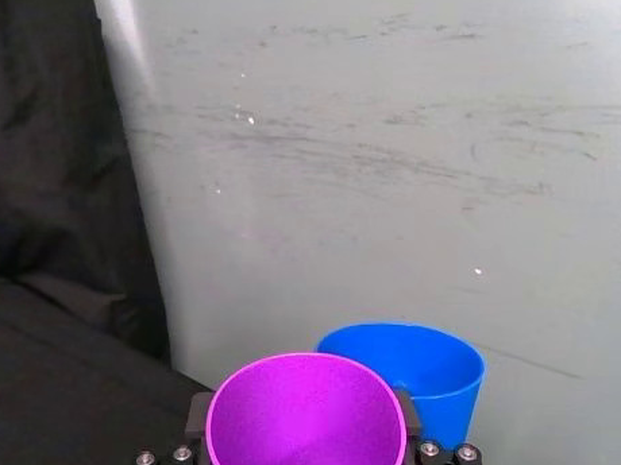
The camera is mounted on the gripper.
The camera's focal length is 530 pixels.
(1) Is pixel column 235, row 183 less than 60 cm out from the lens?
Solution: no
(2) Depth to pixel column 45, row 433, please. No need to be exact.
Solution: about 42 cm
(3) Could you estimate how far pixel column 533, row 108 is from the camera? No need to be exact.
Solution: about 49 cm
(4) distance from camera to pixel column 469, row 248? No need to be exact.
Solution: about 57 cm
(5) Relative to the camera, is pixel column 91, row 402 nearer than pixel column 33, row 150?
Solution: yes
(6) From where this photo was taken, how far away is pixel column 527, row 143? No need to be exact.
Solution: about 50 cm
